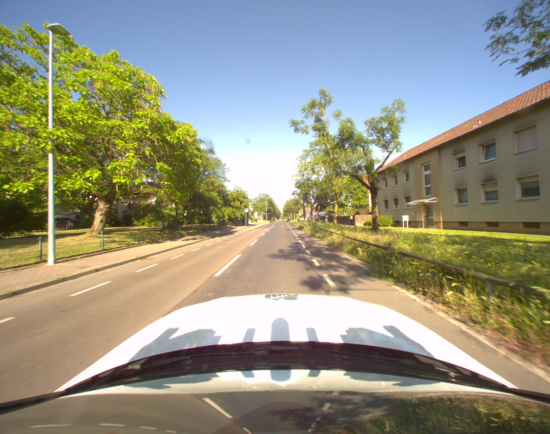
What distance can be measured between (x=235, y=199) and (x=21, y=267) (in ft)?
101

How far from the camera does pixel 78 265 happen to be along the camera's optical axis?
6.77 metres

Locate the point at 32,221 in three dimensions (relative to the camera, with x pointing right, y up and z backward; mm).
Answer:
(-18822, -397, -15747)

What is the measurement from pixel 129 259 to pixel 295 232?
13834mm

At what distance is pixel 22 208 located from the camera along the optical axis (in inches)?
593

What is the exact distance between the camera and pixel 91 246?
996 cm

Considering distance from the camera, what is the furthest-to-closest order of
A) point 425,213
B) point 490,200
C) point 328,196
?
1. point 328,196
2. point 425,213
3. point 490,200

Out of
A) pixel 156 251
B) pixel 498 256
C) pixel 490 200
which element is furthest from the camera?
pixel 490 200

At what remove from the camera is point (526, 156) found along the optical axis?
11.9m

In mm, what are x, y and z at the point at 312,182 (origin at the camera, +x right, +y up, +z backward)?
(5860, 5664, -35531)

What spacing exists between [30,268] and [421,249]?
37.8ft

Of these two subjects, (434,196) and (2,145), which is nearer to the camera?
(2,145)

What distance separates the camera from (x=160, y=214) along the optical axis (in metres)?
22.6

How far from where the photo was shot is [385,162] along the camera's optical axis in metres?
12.3

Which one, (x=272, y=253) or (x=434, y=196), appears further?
(x=434, y=196)

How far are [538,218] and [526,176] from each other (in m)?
2.49

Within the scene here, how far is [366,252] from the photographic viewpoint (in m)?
6.95

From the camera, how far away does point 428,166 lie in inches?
743

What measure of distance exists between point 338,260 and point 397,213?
67.8ft

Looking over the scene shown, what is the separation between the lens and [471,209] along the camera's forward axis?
49.5 feet

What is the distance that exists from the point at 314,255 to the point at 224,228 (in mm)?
24767

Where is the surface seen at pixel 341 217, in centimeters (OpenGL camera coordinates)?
(1017, -27, -3360)

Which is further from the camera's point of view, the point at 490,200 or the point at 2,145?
the point at 490,200
